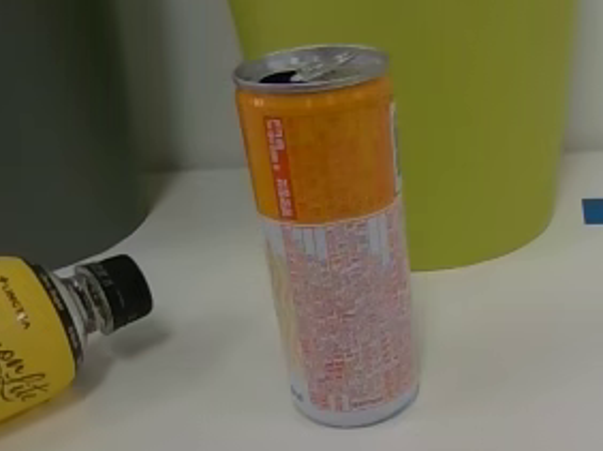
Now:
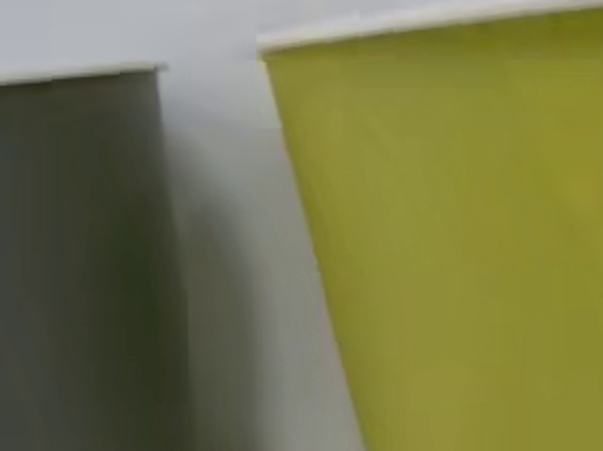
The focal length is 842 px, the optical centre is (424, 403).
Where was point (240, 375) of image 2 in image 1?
[157, 54]
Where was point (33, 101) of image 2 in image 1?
out of view
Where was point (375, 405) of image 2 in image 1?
[248, 12]
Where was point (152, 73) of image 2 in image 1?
out of view
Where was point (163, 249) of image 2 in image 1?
out of view
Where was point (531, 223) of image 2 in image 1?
out of view
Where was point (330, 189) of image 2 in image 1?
out of view
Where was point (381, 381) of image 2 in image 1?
out of view
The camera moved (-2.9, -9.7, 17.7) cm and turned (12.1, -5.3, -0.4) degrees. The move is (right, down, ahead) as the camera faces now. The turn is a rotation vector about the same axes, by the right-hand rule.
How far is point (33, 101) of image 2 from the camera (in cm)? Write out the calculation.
Match in image 1: out of view, so can't triangulate
Estimated depth ≈ 25.2 cm
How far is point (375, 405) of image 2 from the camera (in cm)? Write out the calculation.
Match in image 1: (248, 12)
Lens distortion: small
Corrected for the turn = (248, 12) rotated by (-12.1, 5.3, 0.4) degrees = (339, 215)
Disparity in y = 215 − 405 = -190 px
Pixels from centre = 215 − 403 = -188 px
Depth = (focal length × move down − pixels from centre × move ahead) ÷ disparity = (842 × (-9.7) − (-188) × 17.7) ÷ (-190) = (-8167.4 − (-3327.6)) ÷ (-190) = -4839.8 ÷ (-190) = 25.5 cm
